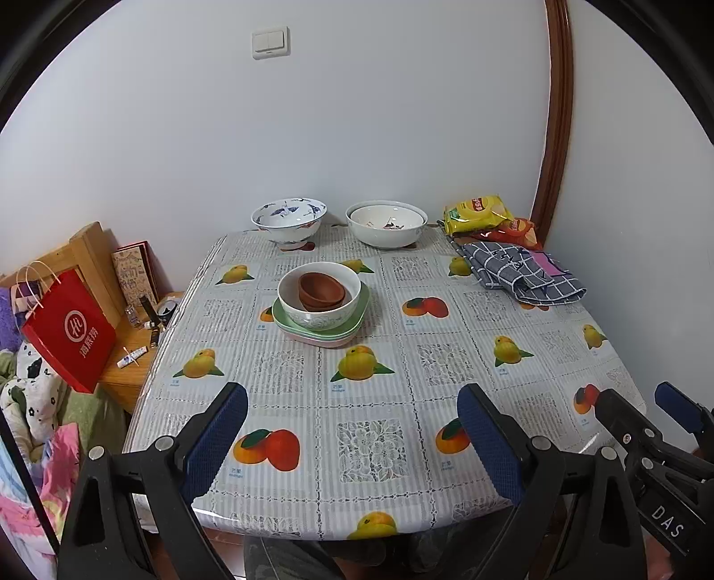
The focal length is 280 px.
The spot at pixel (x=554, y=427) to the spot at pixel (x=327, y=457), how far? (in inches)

12.4

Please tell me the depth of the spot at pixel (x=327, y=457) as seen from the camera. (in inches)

11.1

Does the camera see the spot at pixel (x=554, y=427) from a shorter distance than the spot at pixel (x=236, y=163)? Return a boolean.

true

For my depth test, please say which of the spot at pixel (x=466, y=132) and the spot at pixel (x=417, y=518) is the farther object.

spot at pixel (x=466, y=132)

